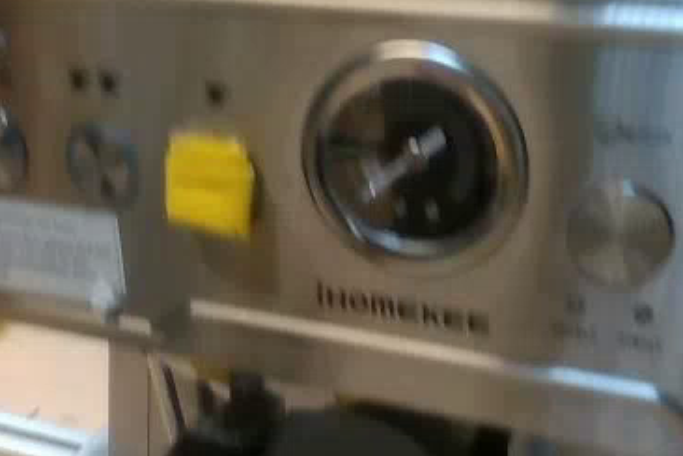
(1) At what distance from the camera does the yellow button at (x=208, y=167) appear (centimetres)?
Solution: 25.1 cm
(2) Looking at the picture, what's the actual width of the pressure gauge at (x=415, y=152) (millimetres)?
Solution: 48 mm
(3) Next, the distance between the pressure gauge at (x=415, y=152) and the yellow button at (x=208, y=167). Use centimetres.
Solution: 4.6 cm
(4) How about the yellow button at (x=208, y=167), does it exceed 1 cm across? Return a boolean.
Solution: True
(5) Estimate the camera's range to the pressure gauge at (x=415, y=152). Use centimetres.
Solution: 23.4 cm
